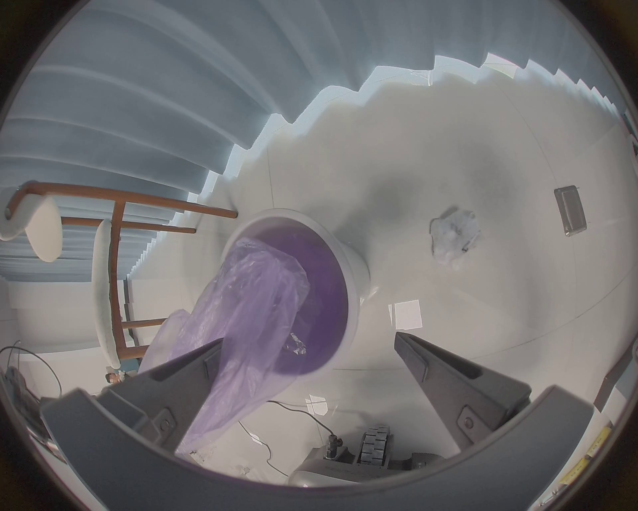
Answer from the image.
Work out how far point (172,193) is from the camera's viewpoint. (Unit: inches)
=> 25.7 in from the camera.
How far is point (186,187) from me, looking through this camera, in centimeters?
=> It's 61.0 cm away.
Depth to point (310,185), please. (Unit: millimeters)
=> The camera is 458 mm from point (310,185).
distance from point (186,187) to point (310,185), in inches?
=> The distance is about 23.1 in.
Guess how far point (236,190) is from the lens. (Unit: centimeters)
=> 59.9 cm, roughly.
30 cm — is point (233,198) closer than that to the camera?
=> No
